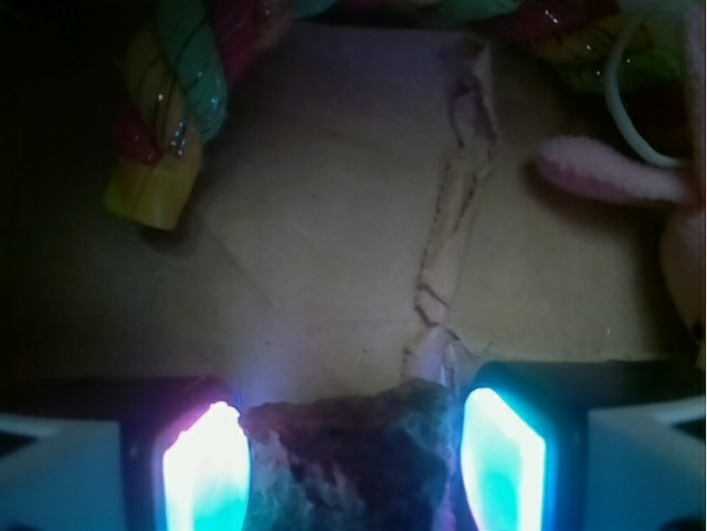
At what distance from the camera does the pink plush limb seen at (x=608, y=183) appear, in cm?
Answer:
6.8 centimetres.
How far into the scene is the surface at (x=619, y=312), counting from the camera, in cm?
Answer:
7.4 centimetres.
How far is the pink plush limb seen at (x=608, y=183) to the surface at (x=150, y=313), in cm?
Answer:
9.6 centimetres.
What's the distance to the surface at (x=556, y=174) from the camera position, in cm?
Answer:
7.2 centimetres.
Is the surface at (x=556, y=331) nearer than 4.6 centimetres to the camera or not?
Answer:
No.
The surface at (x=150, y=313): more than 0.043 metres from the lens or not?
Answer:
Yes.
